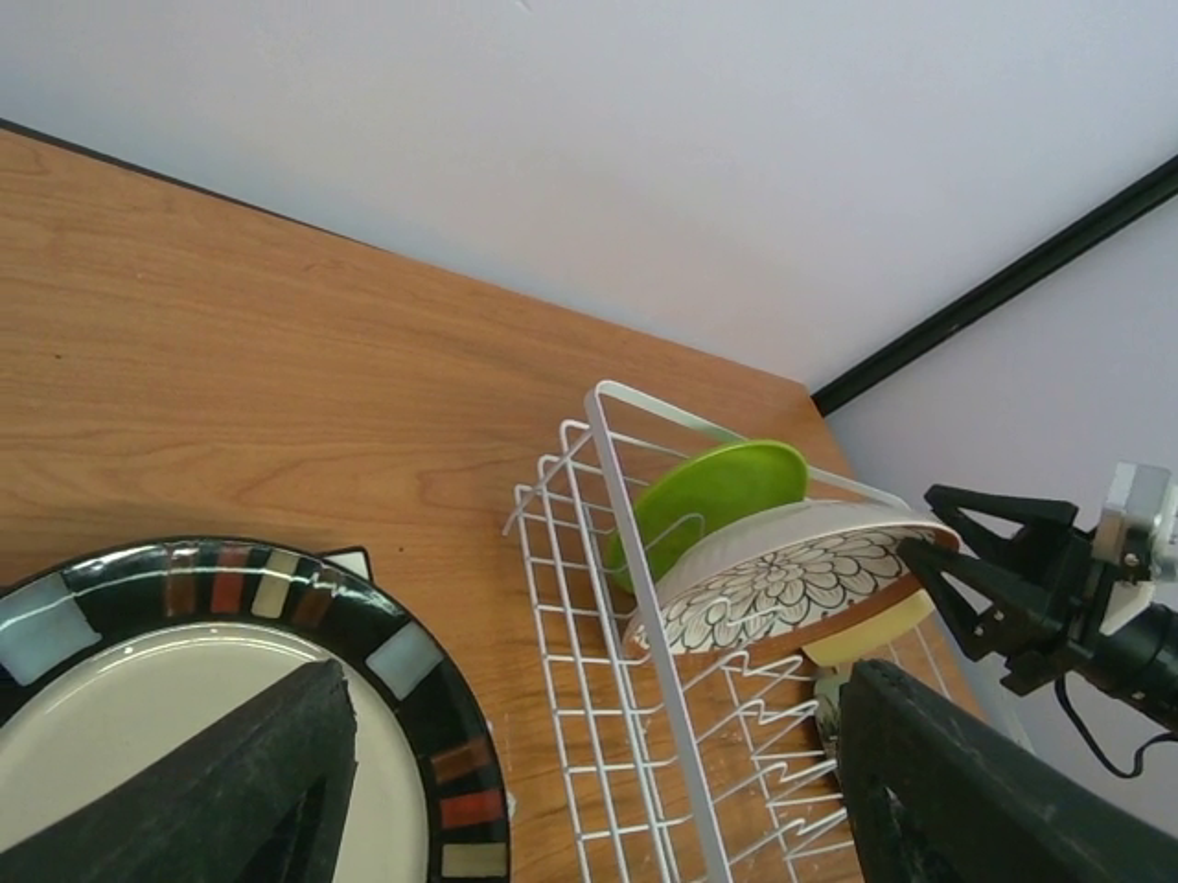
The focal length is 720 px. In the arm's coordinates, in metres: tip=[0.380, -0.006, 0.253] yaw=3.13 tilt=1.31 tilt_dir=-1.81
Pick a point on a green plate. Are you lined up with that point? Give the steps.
Green plate: pixel (742, 479)
Spot straight below the gripper: below the image
Error right in the image ≈ 0.233 m
Error up in the image ≈ 0.270 m
Image right, in the arm's axes = (cos(yaw), sin(yaw)) = (cos(3.13), sin(3.13)) = (-1.000, 0.012)
Image up, in the arm's axes = (-sin(yaw), cos(yaw)) = (-0.012, -1.000)
Move = error right * image right + error up * image up = 0.233 * (-1.000, 0.012) + 0.270 * (-0.012, -1.000) = (-0.236, -0.267) m
New position = tip + move = (0.380, -0.006) + (-0.236, -0.267) = (0.144, -0.273) m
Length of the move = sqrt((-0.236)^2 + (-0.267)^2) = 0.356 m
Lined up (within 0.02 m)? 0.356 >= 0.02, so no
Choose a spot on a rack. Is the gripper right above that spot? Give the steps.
Rack: pixel (696, 768)
Spot straight below the gripper: below the image
Error right in the image ≈ 0.168 m
Error up in the image ≈ 0.074 m
Image right, in the arm's axes = (cos(yaw), sin(yaw)) = (cos(3.13), sin(3.13)) = (-1.000, 0.012)
Image up, in the arm's axes = (-sin(yaw), cos(yaw)) = (-0.012, -1.000)
Move = error right * image right + error up * image up = 0.168 * (-1.000, 0.012) + 0.074 * (-0.012, -1.000) = (-0.169, -0.072) m
New position = tip + move = (0.380, -0.006) + (-0.169, -0.072) = (0.211, -0.078) m
Length of the move = sqrt((-0.169)^2 + (-0.072)^2) = 0.184 m
Lined up (within 0.02 m)? 0.184 >= 0.02, so no
